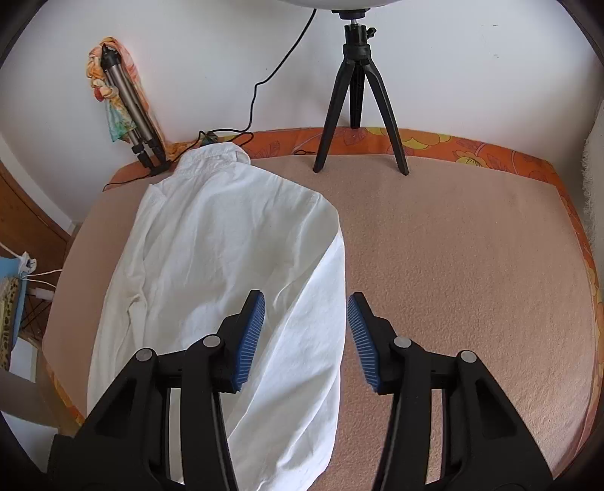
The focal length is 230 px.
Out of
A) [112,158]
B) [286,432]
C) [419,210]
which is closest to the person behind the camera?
[286,432]

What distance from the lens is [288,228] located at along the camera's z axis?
0.868ft

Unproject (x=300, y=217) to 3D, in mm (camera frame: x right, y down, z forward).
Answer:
(-1, -26, 267)

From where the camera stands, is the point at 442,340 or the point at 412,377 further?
the point at 442,340

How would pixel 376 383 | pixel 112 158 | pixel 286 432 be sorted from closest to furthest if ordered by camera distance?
pixel 376 383, pixel 286 432, pixel 112 158

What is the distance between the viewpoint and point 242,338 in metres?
0.081

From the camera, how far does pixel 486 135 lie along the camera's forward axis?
0.979 feet

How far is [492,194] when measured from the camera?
0.253 meters

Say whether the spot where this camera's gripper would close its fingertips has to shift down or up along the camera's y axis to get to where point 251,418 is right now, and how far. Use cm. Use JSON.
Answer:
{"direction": "down", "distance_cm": 10.2}

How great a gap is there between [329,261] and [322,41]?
0.309m

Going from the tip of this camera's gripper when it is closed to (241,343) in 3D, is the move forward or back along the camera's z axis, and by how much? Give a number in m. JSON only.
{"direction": "back", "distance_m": 0.050}

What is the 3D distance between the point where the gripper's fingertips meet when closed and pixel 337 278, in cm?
8.5

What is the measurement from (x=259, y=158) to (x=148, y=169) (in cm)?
31.9

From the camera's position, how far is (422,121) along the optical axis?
0.327m

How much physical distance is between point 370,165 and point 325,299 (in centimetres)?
21.1

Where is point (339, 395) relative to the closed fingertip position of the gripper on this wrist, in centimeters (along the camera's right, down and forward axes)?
(3.0, 9.1, 3.0)

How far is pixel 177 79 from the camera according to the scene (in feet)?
1.027

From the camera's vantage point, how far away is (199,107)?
14.62 inches

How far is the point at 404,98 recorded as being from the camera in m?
0.302

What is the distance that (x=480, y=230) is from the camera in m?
0.229

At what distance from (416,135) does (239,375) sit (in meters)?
0.418

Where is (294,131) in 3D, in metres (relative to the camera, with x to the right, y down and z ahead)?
(-0.013, -0.197, 0.393)

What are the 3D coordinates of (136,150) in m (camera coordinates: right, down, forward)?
(-0.365, -0.198, 0.394)

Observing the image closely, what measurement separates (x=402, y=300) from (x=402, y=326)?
26 millimetres

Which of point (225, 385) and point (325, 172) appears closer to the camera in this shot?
point (225, 385)

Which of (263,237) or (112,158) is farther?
(112,158)

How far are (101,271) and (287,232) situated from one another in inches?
14.04
